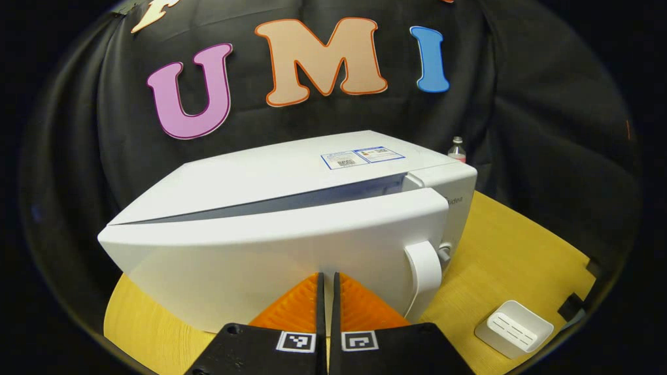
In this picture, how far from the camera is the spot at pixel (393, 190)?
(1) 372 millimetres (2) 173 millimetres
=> 2
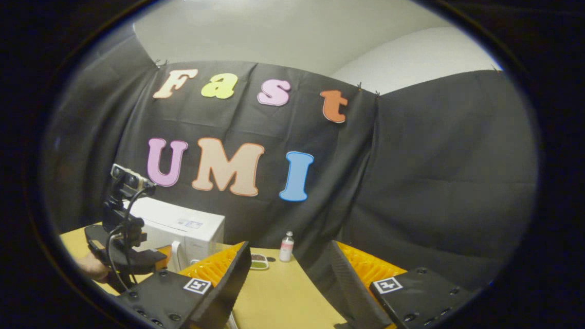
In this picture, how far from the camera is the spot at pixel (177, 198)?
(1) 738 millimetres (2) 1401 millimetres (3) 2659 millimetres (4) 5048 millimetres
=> 1
